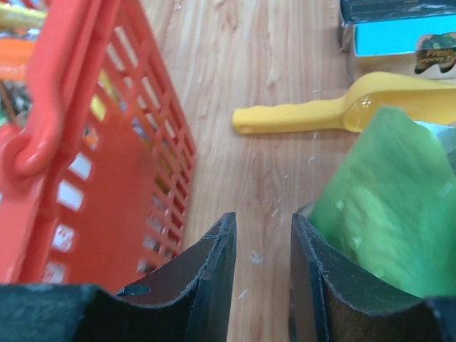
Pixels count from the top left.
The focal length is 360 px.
1. Does the right side of the frame lie nearer to the handle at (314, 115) than the left side does?
Yes.
2. If the handle were slid straight up to the top edge of the photo, would it still be in the right half?
Yes.
